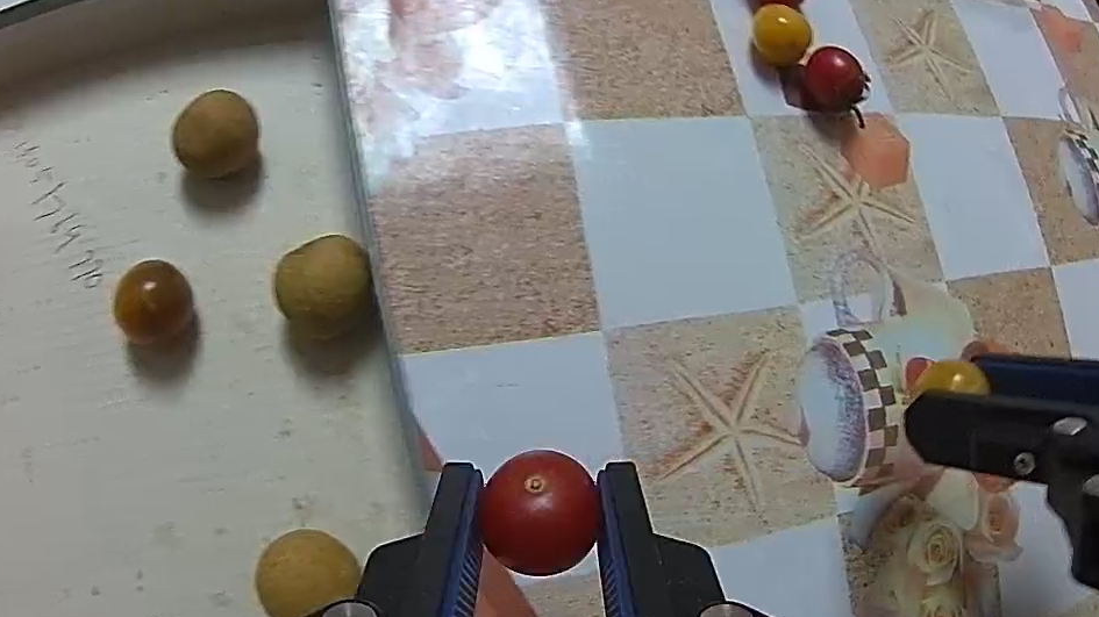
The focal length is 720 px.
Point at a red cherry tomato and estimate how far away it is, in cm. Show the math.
Pixel: (536, 510)
Edge pixels: (539, 451), (539, 574)
Size in the image = 574 - 451 = 123 px
Real size: about 2.0 cm
Depth = focal length * real size / size in the image = 720 * 2.0 / 123 = 11.7 cm
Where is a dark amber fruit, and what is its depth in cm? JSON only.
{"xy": [156, 295], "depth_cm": 16.3}
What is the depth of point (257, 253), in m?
0.188
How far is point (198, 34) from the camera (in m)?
0.204
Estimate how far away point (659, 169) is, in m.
0.217
